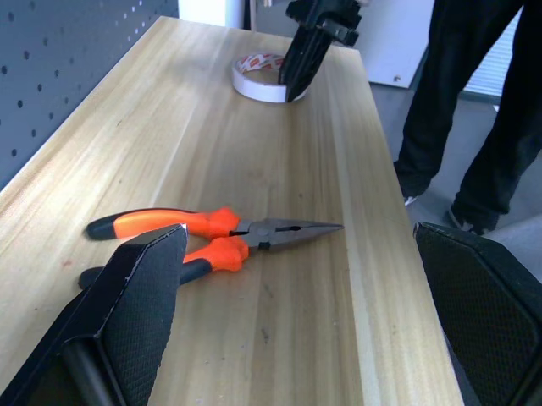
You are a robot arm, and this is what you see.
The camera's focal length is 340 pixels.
more remote of the point at (390, 351) and the point at (152, 122): point at (152, 122)
camera-to-point at (293, 290) distance (centimetres): 19.3
the point at (63, 156) observed depth (centimetres): 24.0
spatial distance the point at (138, 262) to the point at (390, 351) (centimetres): 15.5
the point at (138, 262) camera range (centimetres): 7.1
distance camera to the point at (54, 74) (centimetres): 25.9
